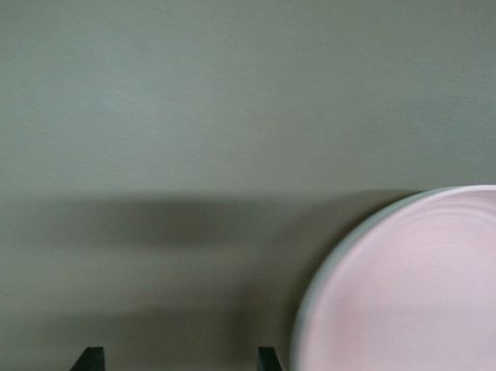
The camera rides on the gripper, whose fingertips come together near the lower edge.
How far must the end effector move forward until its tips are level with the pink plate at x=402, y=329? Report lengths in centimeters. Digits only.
7.9
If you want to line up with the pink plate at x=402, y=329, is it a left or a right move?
right
